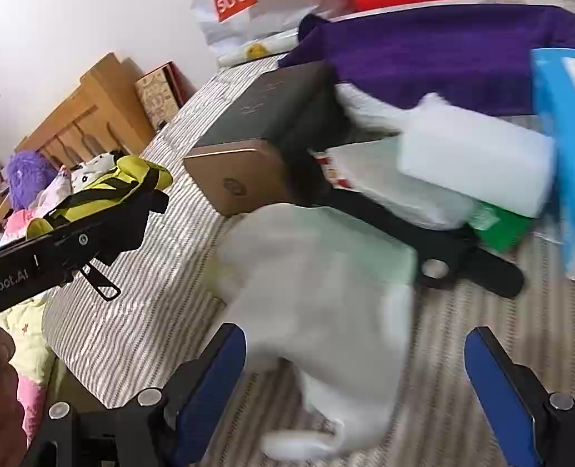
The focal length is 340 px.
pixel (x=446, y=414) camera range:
12 cm
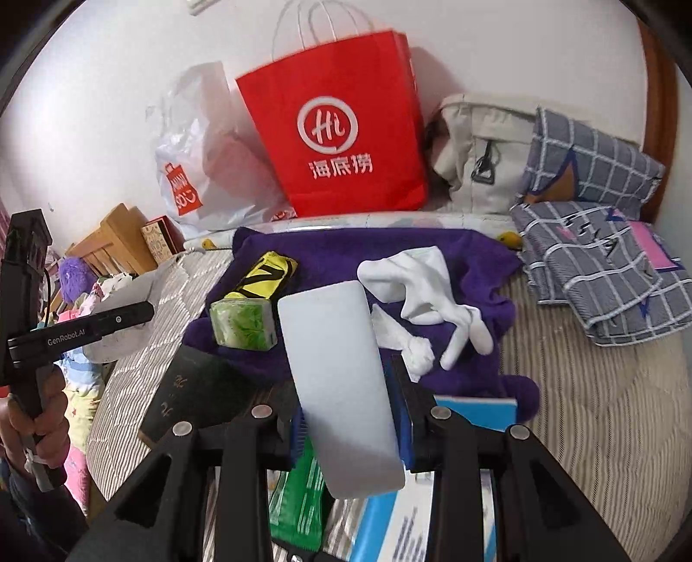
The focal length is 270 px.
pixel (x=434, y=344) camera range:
24 cm
